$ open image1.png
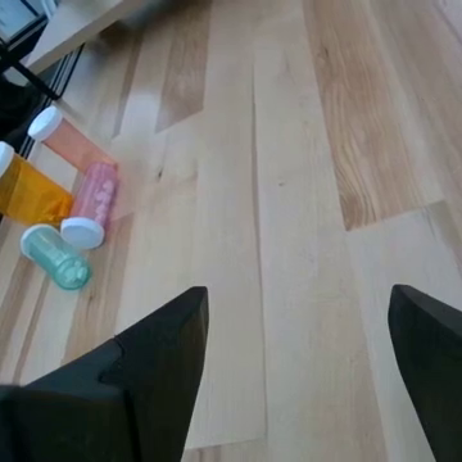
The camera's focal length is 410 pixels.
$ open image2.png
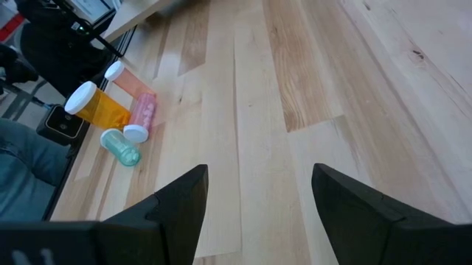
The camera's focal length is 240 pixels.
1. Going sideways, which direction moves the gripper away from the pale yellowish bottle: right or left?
Right
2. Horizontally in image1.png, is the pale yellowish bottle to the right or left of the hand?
Left
